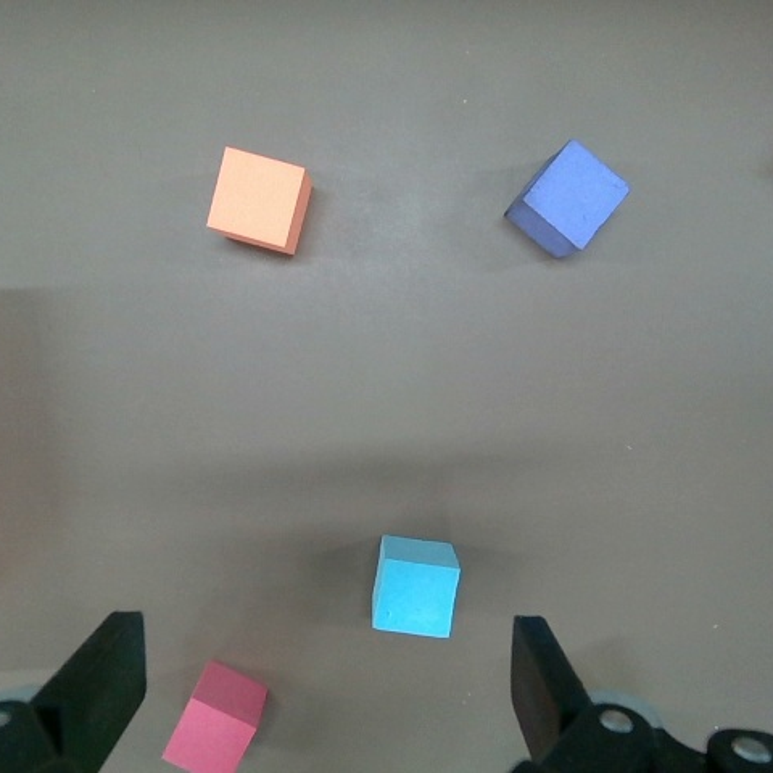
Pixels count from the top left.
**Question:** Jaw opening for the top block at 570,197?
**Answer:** 7.5 cm

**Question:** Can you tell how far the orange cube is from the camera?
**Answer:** 44.9 cm

